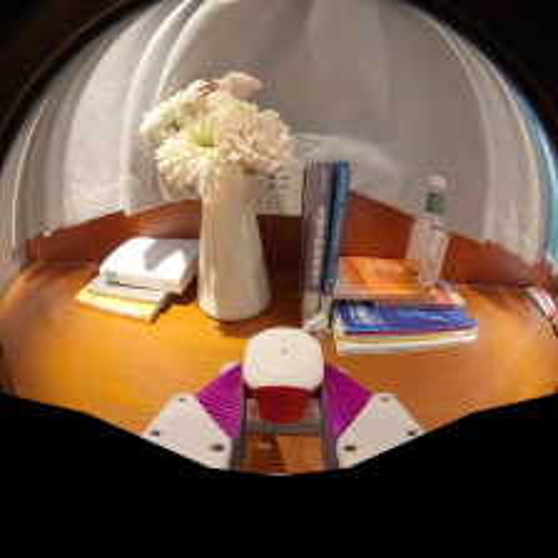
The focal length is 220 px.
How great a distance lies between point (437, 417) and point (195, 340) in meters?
0.35

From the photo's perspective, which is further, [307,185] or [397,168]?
[397,168]

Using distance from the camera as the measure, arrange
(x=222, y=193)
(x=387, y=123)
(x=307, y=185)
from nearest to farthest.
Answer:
1. (x=222, y=193)
2. (x=307, y=185)
3. (x=387, y=123)

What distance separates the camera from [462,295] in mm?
406

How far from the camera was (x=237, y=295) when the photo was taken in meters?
0.32

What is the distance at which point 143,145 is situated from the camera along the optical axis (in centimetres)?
24.3

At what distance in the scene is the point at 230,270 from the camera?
0.31 metres

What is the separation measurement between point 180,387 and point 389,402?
0.23m

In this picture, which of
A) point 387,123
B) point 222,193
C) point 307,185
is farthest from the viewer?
point 387,123

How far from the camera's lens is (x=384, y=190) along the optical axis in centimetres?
36.7

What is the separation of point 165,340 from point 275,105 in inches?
18.27

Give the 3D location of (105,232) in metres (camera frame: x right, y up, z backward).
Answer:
(-0.516, 0.135, -0.479)

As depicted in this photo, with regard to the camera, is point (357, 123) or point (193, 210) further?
point (193, 210)

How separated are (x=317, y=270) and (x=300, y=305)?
11.5cm

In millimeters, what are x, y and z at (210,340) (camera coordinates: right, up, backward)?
(-101, -90, -300)

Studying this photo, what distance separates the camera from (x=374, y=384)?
230mm

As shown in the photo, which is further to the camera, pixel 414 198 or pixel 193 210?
pixel 193 210

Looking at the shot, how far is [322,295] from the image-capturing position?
29.9 cm

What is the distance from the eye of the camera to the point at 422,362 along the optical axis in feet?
0.82

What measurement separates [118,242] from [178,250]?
0.27 metres

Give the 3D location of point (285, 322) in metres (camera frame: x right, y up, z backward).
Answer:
(0.009, -0.070, -0.341)

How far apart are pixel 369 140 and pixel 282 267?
33.6 cm

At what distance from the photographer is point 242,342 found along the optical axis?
0.30 meters
